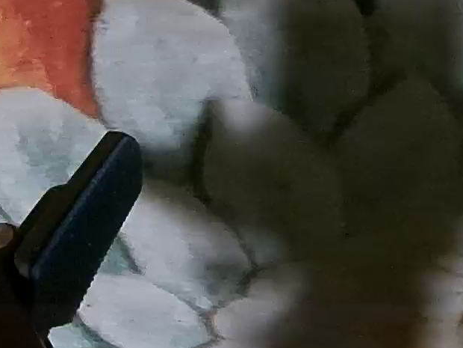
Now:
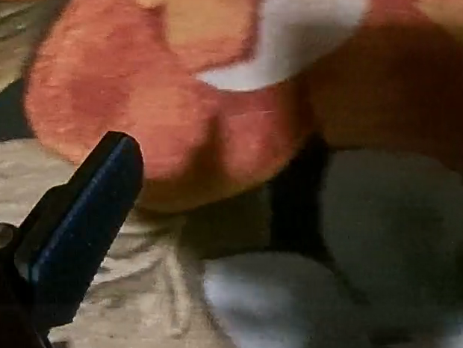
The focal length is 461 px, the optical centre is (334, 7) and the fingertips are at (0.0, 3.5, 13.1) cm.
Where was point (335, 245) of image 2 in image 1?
out of view
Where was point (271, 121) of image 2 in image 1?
out of view
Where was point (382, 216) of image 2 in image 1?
[20, 150]
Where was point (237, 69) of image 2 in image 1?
out of view
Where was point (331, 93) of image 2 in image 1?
out of view
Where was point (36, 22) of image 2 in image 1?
out of view
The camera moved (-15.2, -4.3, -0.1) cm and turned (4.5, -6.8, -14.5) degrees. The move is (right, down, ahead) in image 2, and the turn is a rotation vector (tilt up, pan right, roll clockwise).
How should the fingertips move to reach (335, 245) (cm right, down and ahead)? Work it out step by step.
Match in image 1: out of view, so can't triangulate
Estimated depth: about 16.6 cm
Right of the camera: about 0.0 cm
Down from the camera: about 9.5 cm
Offset = (right, down, depth) - fingertips = (0.0, 9.5, 16.6) - (0.0, 3.5, 13.1) = (0.0, 6.0, 3.5) cm
Between the fingers? no
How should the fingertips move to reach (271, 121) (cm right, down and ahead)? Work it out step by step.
Match in image 1: out of view, so can't triangulate
Estimated depth: about 17.7 cm
Right of the camera = (x - centre x) * depth / focal length = (271 - 334) * 17.7 / 461 = -2.4 cm
Down from the camera = (y - centre y) * depth / focal length = (121 - 7) * 17.7 / 461 = 4.4 cm
Offset = (right, down, depth) - fingertips = (-2.4, 4.4, 17.7) - (0.0, 3.5, 13.1) = (-2.4, 0.9, 4.6) cm
Between the fingers? no
